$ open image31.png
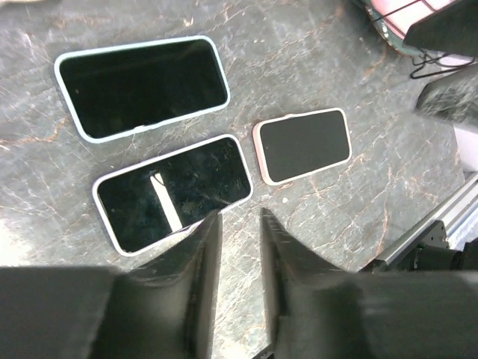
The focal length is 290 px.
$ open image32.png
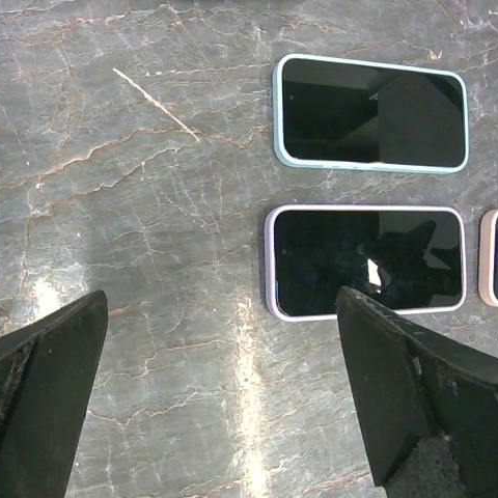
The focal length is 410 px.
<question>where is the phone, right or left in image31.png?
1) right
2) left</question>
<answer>2)</answer>
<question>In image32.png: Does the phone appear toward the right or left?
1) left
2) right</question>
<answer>2)</answer>
